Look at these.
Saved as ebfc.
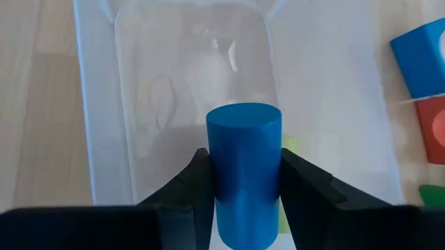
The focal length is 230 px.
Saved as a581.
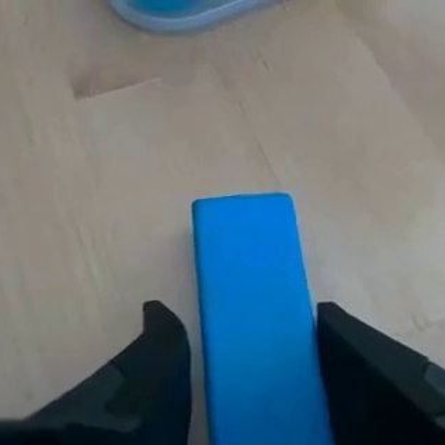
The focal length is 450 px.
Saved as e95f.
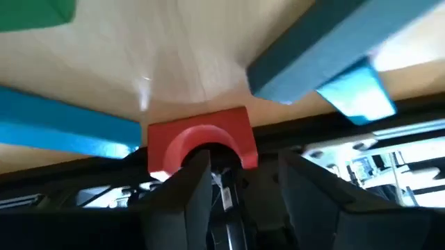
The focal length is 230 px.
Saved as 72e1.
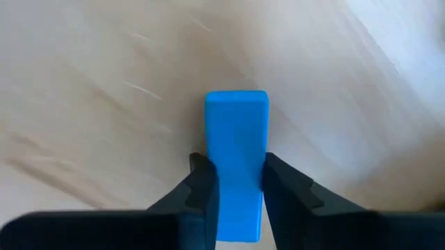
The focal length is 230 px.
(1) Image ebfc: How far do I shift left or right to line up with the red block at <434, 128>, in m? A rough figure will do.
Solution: 0.18 meters to the right
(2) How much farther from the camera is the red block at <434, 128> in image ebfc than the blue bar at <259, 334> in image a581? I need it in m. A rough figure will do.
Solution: 0.11 meters
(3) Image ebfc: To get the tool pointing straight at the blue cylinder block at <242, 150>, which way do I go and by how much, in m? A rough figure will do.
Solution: 0.00 meters to the left, 0.02 meters up
